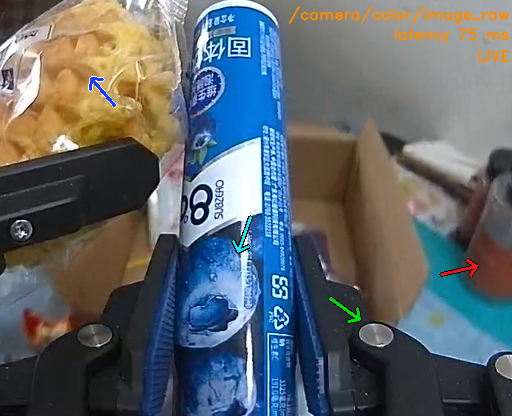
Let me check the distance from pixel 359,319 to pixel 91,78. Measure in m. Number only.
0.084
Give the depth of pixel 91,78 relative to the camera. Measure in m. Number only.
0.105
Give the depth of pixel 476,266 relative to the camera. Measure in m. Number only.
0.411
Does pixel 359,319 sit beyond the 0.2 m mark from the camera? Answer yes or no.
No
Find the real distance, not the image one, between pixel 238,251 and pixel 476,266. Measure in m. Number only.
0.386
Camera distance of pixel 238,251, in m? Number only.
0.099
